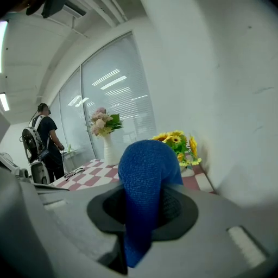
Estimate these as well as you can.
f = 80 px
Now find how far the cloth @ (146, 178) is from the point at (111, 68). 135.9 cm
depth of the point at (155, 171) 7.7 cm
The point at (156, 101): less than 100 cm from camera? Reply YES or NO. YES
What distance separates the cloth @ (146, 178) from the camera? 7.4 cm
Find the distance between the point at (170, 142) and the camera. 26.6 cm
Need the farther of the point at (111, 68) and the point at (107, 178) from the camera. The point at (111, 68)
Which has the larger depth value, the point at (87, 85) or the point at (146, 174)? The point at (87, 85)
